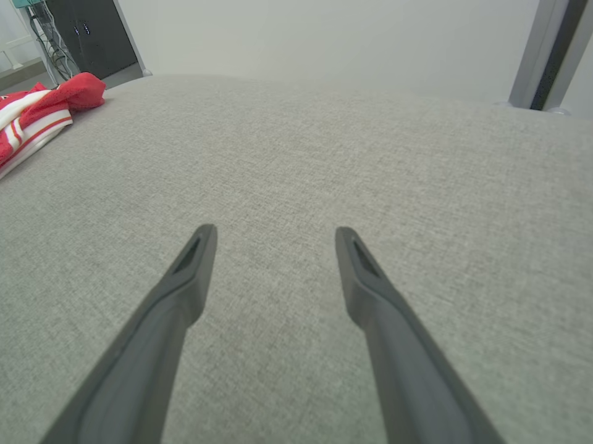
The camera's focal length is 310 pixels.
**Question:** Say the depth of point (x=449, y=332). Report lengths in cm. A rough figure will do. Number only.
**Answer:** 12

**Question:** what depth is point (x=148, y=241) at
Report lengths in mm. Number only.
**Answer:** 169

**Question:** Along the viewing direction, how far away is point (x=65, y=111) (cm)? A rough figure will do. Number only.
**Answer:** 32

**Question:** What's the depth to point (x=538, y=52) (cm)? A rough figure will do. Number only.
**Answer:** 44

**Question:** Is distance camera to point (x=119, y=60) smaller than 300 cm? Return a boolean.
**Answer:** True

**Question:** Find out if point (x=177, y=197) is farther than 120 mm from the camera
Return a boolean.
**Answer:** True

